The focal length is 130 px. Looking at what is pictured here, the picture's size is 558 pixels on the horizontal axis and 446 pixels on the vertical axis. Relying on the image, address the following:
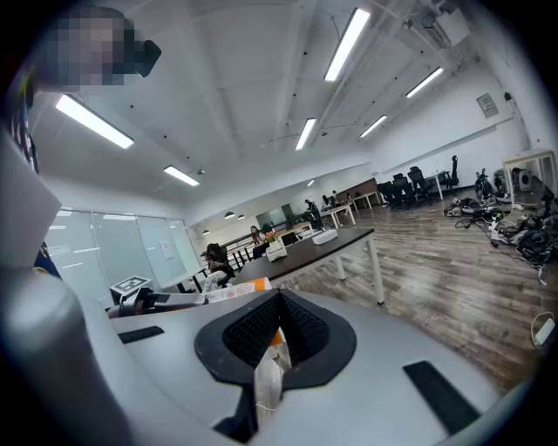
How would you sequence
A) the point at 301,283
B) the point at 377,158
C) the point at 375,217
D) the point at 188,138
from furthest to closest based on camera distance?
the point at 377,158 > the point at 375,217 > the point at 188,138 > the point at 301,283

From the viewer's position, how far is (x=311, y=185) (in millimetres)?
5936

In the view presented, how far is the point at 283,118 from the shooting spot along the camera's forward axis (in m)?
2.924

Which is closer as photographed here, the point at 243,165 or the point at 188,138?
the point at 188,138

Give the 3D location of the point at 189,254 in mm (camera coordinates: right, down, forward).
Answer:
(-2817, 937, 3595)

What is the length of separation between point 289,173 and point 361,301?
172.87 inches

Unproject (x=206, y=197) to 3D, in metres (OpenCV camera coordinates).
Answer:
(-2.584, -0.968, 4.220)

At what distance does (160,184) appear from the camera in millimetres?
2926

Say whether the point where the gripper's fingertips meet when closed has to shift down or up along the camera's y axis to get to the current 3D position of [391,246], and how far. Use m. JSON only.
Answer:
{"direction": "down", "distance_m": 0.307}

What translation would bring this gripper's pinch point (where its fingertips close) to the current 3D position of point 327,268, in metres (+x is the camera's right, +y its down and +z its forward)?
(0.828, 0.708, 2.040)

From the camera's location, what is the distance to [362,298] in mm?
1153

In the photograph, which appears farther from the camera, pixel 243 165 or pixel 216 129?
pixel 243 165

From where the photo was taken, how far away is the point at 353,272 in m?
1.705

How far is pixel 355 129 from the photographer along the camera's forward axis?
395.9 cm

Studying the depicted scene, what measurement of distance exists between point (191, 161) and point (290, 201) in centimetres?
419.1

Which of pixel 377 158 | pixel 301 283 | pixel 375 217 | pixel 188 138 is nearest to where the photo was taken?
pixel 301 283

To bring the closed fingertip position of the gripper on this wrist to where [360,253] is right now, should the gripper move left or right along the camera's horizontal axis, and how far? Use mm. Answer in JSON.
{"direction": "right", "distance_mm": 1450}

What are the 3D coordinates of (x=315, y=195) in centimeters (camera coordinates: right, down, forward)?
(164.0, -136.4, 593.2)

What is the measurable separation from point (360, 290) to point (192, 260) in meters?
4.365

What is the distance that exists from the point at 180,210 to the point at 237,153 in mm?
2713

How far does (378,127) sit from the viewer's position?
12.132 ft

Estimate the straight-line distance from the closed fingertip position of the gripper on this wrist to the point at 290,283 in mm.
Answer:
2254

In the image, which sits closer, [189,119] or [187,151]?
[189,119]

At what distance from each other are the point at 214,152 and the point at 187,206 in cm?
215.2

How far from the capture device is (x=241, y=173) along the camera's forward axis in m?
4.360

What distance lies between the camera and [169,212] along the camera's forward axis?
3.223 m

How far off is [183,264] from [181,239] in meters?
0.809
